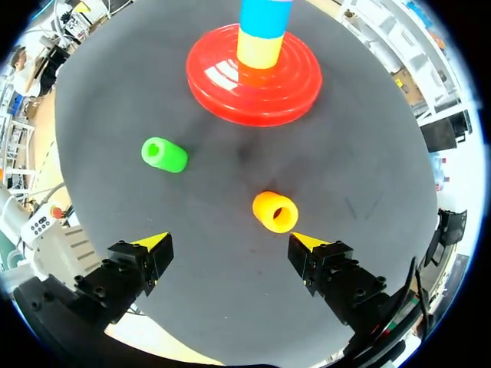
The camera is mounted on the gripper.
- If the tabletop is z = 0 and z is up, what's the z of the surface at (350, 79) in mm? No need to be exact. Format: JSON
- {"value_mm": 0}
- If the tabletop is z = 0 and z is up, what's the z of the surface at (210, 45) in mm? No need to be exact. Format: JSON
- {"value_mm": 22}
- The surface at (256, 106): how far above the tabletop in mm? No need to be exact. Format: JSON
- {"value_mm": 23}
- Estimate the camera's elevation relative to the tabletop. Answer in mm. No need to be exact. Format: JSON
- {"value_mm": 165}
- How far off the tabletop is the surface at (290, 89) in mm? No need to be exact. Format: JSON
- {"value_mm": 22}
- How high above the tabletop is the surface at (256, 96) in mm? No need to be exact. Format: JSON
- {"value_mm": 24}
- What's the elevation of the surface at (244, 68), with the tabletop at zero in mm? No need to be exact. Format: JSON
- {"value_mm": 24}
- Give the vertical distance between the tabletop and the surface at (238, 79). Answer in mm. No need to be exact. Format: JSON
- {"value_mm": 24}
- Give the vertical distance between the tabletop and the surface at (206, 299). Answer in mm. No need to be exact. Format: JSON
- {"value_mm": 0}
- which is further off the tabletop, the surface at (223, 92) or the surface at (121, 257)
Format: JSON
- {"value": "surface at (121, 257)"}
